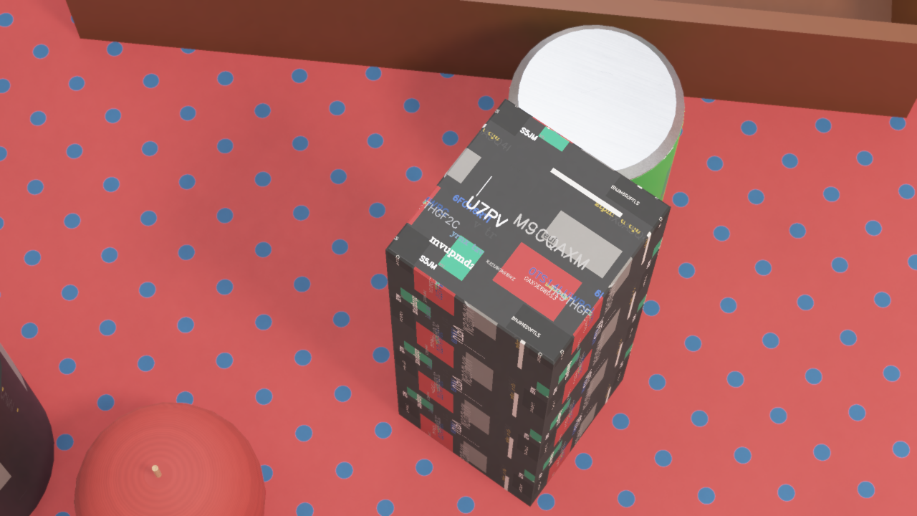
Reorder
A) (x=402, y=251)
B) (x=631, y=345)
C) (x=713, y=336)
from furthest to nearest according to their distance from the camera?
(x=713, y=336)
(x=631, y=345)
(x=402, y=251)

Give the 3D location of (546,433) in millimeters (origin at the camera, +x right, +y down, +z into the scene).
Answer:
(34, 68, 765)

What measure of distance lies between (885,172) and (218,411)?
0.332m

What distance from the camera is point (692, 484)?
871 mm

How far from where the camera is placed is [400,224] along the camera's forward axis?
3.003 ft

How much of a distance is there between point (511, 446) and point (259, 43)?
252 mm

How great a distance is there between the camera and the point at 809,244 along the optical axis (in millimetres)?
913

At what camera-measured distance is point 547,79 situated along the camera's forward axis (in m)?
0.820

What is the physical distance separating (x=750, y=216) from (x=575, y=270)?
251 mm

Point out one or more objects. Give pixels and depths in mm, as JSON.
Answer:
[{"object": "box", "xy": [519, 298], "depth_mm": 683}]

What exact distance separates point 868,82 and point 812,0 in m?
0.069

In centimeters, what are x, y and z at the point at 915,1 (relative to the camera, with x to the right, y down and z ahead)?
(20.9, -11.7, 89.3)

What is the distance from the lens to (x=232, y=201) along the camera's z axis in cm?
91.9

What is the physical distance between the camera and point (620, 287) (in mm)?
705

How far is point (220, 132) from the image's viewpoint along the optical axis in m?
0.932

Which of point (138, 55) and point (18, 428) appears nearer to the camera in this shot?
point (18, 428)

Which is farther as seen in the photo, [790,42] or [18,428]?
[790,42]

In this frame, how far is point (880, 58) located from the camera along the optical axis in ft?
2.897
